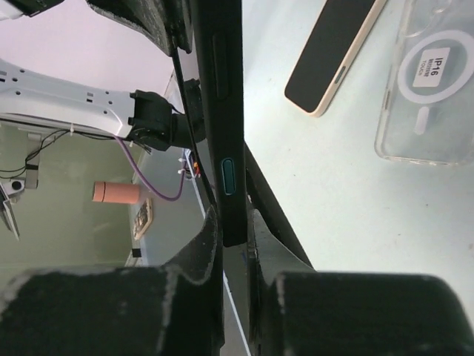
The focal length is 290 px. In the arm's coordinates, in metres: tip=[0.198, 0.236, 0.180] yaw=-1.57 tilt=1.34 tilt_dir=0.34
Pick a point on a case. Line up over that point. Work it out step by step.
Case: at (426, 118)
Going straight down, the gripper lands at: (404, 229)
Offset right in the image ≈ 0.037 m
Offset up in the image ≈ 0.083 m
Image right, in the arm's axes = (cos(yaw), sin(yaw)) = (cos(-1.57), sin(-1.57)) = (0.001, -1.000)
Image up, in the arm's axes = (-sin(yaw), cos(yaw)) = (1.000, 0.001)
Move = offset right × image right + offset up × image up = 0.037 × (0.001, -1.000) + 0.083 × (1.000, 0.001) = (0.083, -0.037) m
Target = tip + move = (0.198, 0.236) + (0.083, -0.037) = (0.281, 0.199) m
Length of the move = √(0.083² + (-0.037)²) = 0.091 m
Already lined up (within 0.02 m)? 0.091 ≥ 0.02, so no
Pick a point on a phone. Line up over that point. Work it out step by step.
Phone: at (344, 22)
Going straight down, the gripper lands at: (404, 229)
Offset right in the image ≈ -0.017 m
Offset up in the image ≈ 0.215 m
Image right, in the arm's axes = (cos(yaw), sin(yaw)) = (cos(-1.57), sin(-1.57)) = (0.001, -1.000)
Image up, in the arm's axes = (-sin(yaw), cos(yaw)) = (1.000, 0.001)
Move = offset right × image right + offset up × image up = -0.017 × (0.001, -1.000) + 0.215 × (1.000, 0.001) = (0.215, 0.017) m
Target = tip + move = (0.198, 0.236) + (0.215, 0.017) = (0.413, 0.253) m
Length of the move = √(0.215² + 0.017²) = 0.216 m
Already lined up (within 0.02 m)? 0.216 ≥ 0.02, so no
